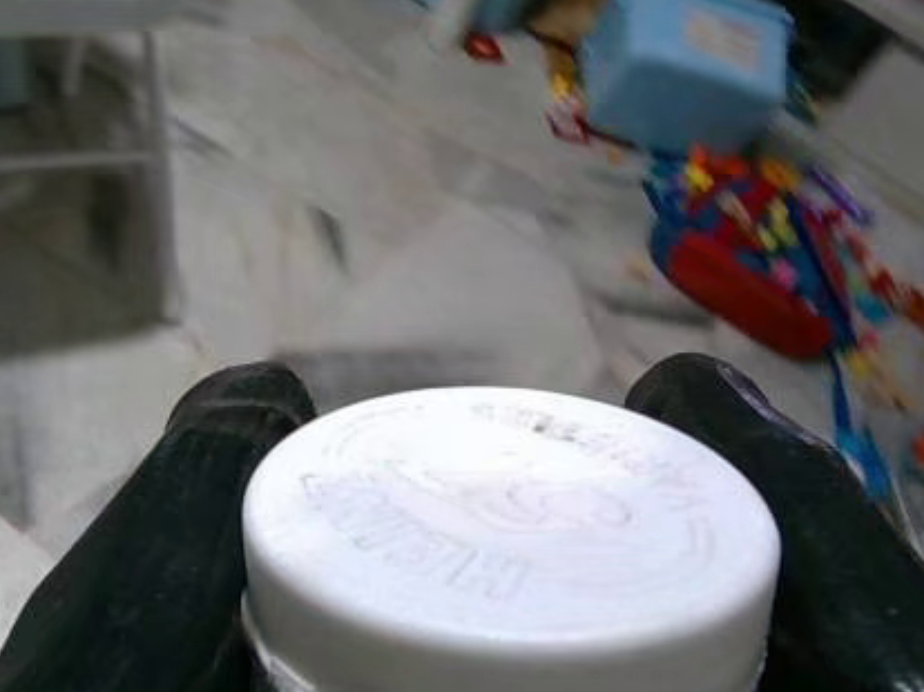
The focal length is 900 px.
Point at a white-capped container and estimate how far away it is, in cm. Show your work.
Position in the image: (514, 585)
Edges: (251, 638), (764, 638)
Apparent size = 764 - 251 = 513 px
Real size ≈ 3.3 cm
Depth = focal length · real size / apparent size = 900 · 3.3 / 513 = 5.8 cm
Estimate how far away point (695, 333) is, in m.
1.276
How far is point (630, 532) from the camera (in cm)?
5.9
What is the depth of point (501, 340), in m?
1.145
